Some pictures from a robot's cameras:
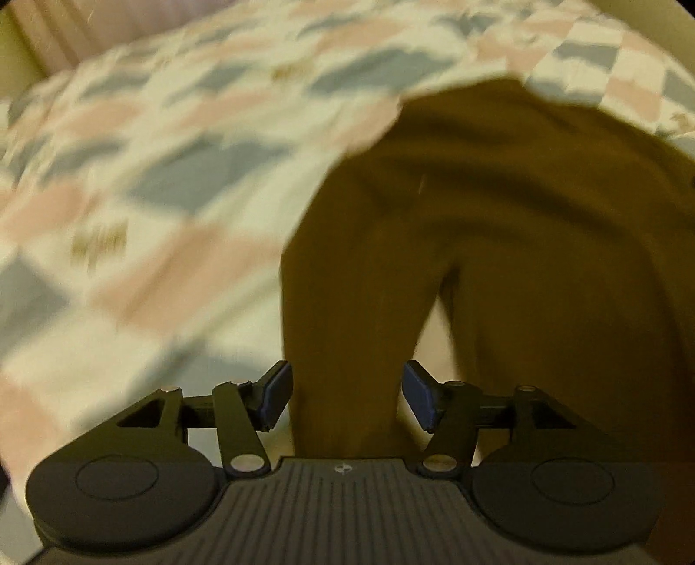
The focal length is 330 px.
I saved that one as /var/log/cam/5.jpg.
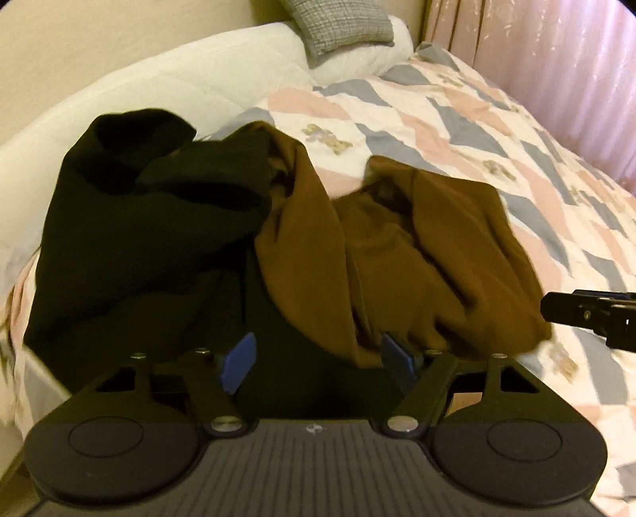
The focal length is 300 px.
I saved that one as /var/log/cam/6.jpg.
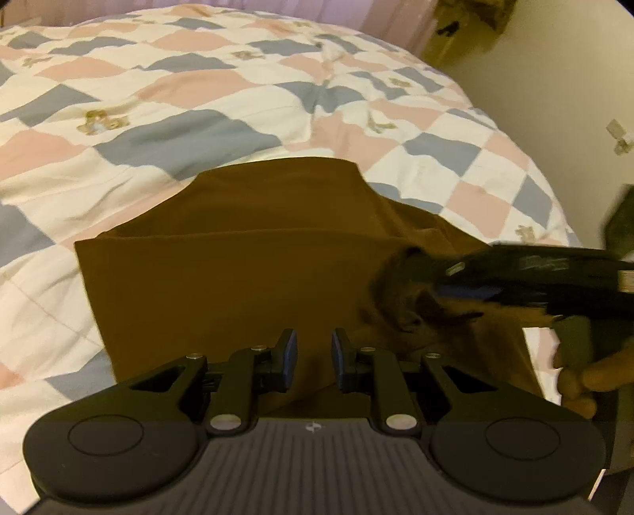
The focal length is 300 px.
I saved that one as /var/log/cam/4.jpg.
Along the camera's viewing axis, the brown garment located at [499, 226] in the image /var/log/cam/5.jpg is 0.23 m out.
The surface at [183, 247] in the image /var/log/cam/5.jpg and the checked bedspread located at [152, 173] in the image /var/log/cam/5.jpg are 0.13 m apart.
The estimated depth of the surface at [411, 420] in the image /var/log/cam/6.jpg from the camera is 0.06 m.
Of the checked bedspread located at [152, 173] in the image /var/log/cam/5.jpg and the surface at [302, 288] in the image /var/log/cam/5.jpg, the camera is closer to the surface at [302, 288] in the image /var/log/cam/5.jpg.
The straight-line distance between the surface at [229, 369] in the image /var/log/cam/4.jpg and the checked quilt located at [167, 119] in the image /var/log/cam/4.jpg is 0.34 m.
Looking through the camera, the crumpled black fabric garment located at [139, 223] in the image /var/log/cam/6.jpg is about 0.20 m away.
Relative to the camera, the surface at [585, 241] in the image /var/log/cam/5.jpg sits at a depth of 0.21 m.
